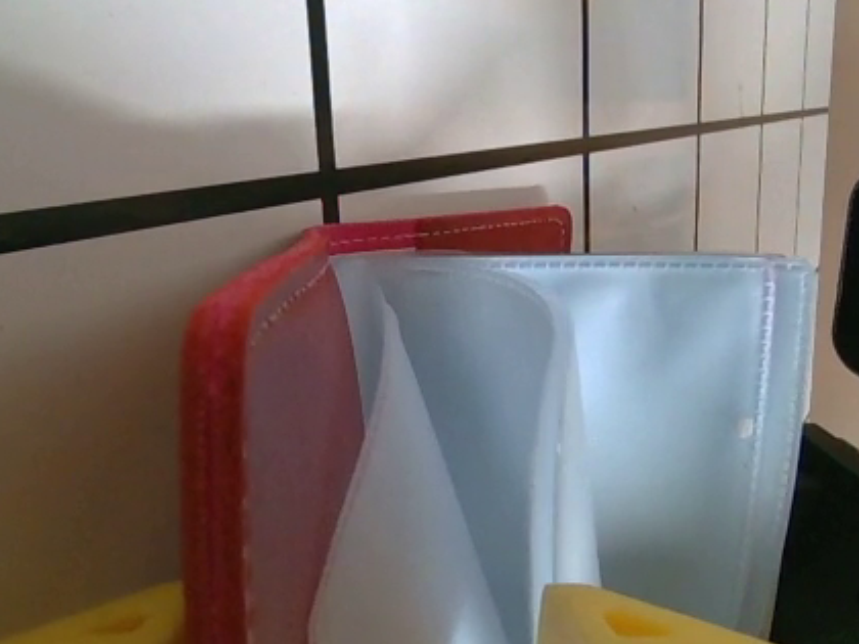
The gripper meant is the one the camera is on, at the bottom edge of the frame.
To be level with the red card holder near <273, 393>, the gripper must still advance 8 mm.
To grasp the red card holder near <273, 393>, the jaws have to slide left.
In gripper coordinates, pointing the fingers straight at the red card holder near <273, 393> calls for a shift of 12 mm left and 26 mm up.
